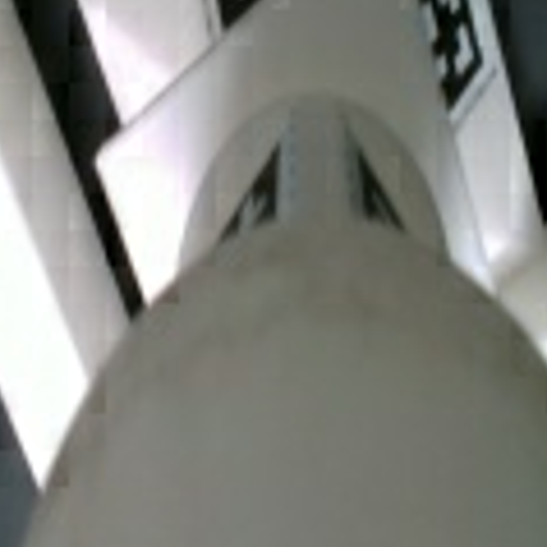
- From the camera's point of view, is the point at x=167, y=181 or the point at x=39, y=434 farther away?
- the point at x=39, y=434
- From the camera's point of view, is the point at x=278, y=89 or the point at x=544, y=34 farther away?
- the point at x=544, y=34
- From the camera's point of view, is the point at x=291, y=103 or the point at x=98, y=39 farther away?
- the point at x=98, y=39
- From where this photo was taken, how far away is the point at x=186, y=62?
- roughly 16.5 centimeters
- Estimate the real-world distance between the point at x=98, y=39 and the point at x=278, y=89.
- roughly 7.2 centimeters
